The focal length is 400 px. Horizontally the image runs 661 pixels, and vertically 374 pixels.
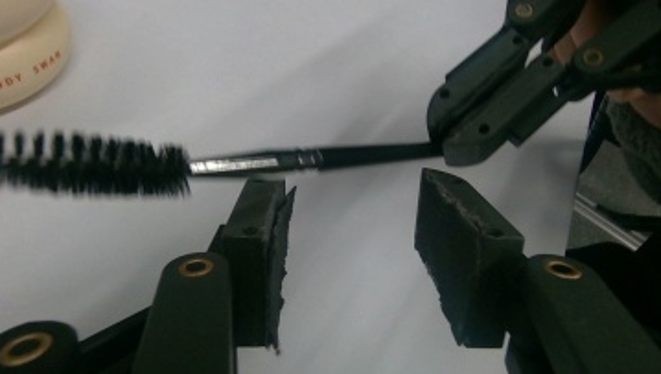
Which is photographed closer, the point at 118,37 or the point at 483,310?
the point at 483,310

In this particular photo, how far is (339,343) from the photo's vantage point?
0.175m

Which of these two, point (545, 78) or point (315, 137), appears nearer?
point (545, 78)

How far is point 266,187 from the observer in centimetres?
9.2

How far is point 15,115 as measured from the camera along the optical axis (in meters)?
0.186

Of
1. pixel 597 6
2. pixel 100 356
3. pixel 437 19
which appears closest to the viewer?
pixel 100 356

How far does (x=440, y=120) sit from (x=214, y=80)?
0.164 meters

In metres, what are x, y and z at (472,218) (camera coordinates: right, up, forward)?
(0.028, -0.006, 0.080)

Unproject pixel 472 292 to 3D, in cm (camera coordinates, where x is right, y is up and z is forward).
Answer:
(2.7, -2.0, 7.7)

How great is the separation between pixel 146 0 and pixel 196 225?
18.2 cm

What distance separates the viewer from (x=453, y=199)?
8.9 centimetres

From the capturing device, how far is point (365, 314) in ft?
0.612

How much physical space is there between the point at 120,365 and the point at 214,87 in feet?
0.666

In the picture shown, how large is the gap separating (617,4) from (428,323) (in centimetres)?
15.0

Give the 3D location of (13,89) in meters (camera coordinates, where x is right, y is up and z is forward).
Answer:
(-0.143, 0.044, 0.173)

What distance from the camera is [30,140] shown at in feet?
0.594

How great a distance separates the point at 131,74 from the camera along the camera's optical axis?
225mm

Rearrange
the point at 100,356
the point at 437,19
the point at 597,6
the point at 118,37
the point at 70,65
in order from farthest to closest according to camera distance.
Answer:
the point at 437,19 > the point at 118,37 > the point at 70,65 > the point at 597,6 > the point at 100,356

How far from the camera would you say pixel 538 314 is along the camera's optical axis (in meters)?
0.063

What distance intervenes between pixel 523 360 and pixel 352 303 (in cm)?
12.4

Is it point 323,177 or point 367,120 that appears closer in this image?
point 323,177

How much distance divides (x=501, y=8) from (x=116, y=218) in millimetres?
454

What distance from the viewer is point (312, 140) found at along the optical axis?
239 millimetres
